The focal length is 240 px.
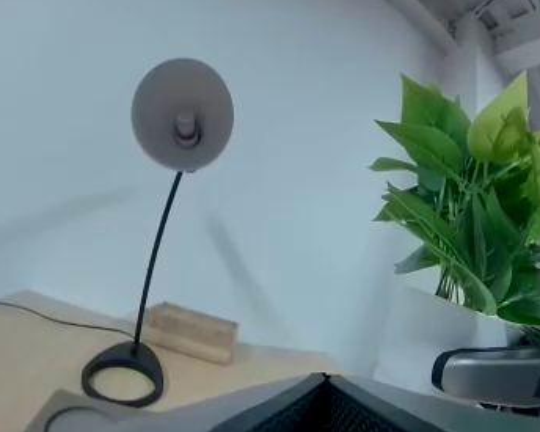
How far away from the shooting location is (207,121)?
13.78 inches

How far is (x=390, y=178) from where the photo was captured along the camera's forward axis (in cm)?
89.9

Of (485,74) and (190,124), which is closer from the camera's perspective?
(190,124)

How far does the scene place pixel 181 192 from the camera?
0.672 m

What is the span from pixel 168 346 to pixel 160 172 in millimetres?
451

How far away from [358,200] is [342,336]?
20.34 inches

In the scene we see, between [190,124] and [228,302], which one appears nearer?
[190,124]

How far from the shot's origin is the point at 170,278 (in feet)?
2.080

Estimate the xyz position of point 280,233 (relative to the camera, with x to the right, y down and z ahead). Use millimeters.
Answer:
(31, 53, 740)

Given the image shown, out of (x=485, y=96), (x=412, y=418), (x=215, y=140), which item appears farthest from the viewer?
(x=485, y=96)

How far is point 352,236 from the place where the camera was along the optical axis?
0.816 meters

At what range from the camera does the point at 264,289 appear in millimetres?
703

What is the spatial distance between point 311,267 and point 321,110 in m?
0.556

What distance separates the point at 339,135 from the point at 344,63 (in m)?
0.333

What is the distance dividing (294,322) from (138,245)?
1.696 ft

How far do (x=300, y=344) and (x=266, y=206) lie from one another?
0.469m

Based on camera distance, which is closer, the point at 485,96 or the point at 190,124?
the point at 190,124

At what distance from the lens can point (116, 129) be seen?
63.4 cm

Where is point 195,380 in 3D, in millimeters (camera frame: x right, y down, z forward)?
(-161, 312, 395)

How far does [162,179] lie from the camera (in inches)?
25.98

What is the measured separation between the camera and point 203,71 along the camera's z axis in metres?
0.280

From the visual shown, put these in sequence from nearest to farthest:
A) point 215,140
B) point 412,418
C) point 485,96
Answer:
point 412,418 → point 215,140 → point 485,96

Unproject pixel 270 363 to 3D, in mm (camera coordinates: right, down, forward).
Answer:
(-11, 388, 553)
